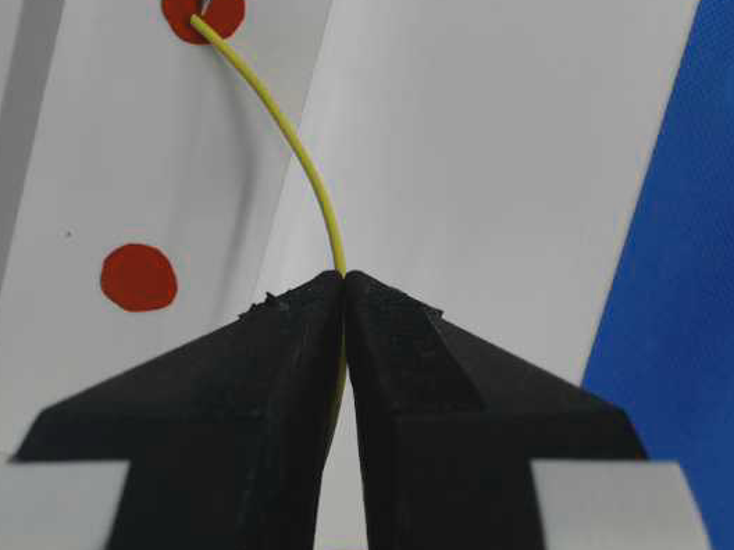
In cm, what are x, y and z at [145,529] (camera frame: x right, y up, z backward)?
(-1.6, -1.8, -6.3)

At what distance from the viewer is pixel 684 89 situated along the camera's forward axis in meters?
0.23

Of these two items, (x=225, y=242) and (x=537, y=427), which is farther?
(x=225, y=242)

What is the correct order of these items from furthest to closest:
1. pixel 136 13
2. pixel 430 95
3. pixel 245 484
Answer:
pixel 430 95, pixel 136 13, pixel 245 484

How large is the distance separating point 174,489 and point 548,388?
0.04 m

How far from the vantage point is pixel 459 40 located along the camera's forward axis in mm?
212

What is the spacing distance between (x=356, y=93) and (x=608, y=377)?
10.1 centimetres

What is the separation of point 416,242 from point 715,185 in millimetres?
80

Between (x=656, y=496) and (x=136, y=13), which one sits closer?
(x=656, y=496)

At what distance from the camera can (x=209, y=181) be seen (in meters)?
0.19

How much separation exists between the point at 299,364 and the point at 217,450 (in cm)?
3.2

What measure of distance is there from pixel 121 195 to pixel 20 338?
0.129ft

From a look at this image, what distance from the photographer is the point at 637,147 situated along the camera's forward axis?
0.22m

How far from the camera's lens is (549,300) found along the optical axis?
22.9 cm

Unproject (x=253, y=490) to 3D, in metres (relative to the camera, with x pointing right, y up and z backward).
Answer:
(-0.009, -0.017, -0.068)

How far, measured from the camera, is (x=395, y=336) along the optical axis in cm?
11.2

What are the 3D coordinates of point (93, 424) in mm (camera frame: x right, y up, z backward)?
(-23, -12, -73)

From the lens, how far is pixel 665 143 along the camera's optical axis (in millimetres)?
228

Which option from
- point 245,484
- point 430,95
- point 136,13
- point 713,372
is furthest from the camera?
point 713,372

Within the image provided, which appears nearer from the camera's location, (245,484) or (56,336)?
(245,484)

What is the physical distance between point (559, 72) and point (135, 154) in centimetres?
10.3

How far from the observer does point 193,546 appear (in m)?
0.06

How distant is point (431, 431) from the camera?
7.5 centimetres
